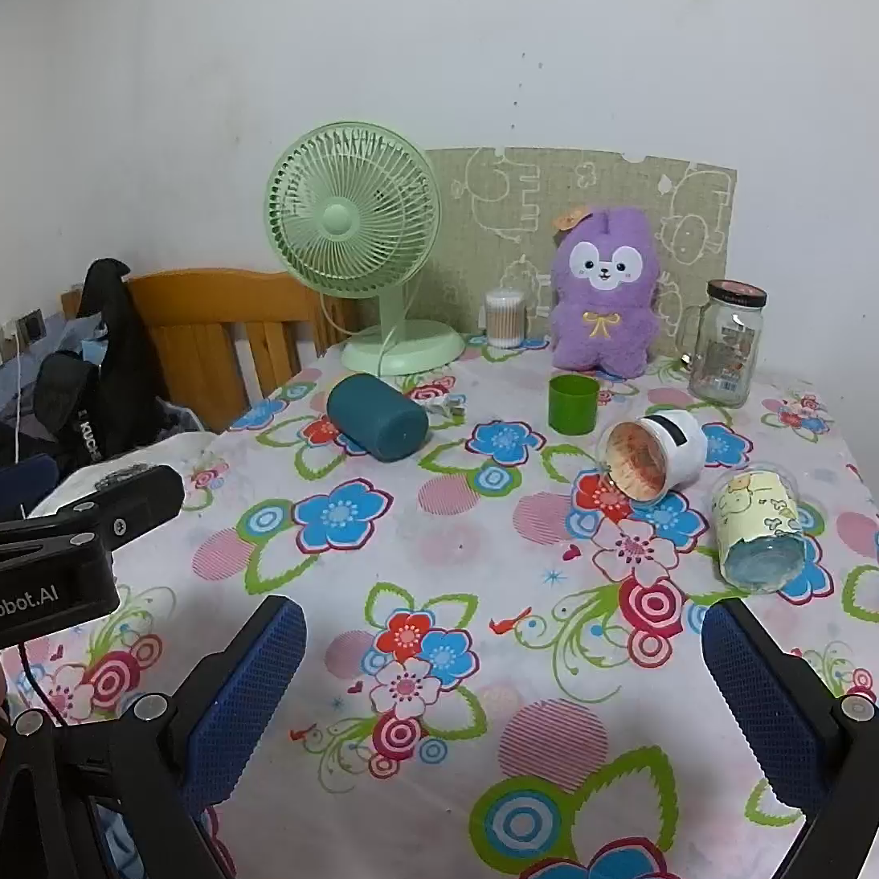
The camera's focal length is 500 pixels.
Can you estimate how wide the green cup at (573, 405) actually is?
50 millimetres
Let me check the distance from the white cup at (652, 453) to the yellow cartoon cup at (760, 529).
125 millimetres
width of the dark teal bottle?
67 millimetres
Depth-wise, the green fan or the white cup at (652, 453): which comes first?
the white cup
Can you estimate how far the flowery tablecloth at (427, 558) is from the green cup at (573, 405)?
216 millimetres
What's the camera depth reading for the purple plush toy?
571 millimetres
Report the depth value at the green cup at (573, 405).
482 millimetres
